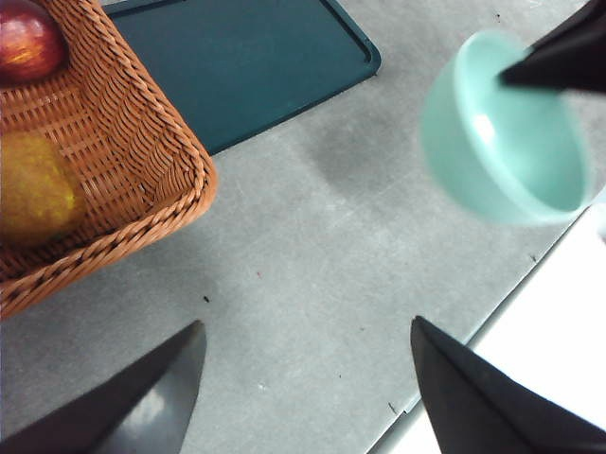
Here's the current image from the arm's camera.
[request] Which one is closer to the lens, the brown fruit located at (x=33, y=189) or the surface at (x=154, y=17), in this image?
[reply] the brown fruit located at (x=33, y=189)
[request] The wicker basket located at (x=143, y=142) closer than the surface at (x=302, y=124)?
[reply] yes
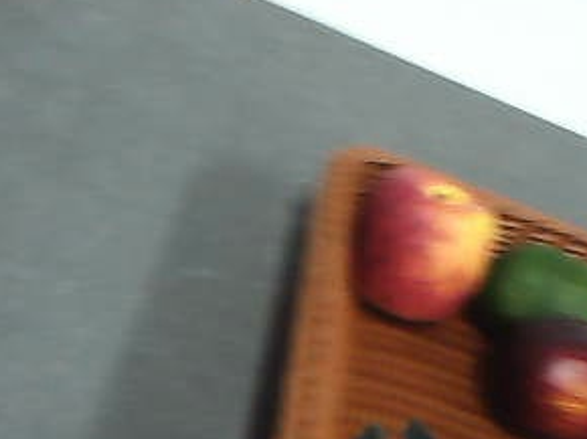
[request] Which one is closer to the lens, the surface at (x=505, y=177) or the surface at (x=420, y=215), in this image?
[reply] the surface at (x=420, y=215)
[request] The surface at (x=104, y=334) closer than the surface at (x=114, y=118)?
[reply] yes
